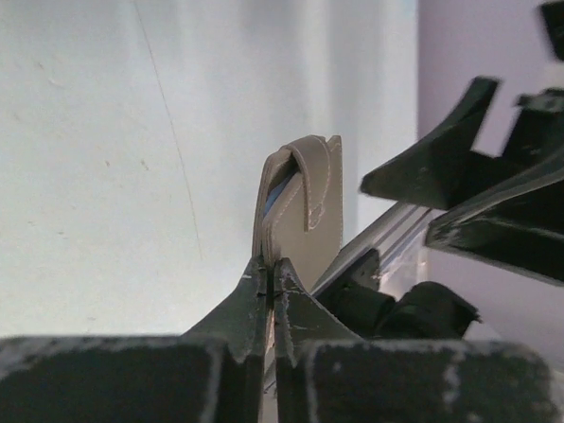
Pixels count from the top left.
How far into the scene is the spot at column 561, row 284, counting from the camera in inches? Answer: 8
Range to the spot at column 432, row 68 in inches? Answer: 24
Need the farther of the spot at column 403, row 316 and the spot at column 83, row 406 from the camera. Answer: spot at column 403, row 316
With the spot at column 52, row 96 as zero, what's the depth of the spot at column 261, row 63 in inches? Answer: 5
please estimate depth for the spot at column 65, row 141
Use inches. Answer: 9
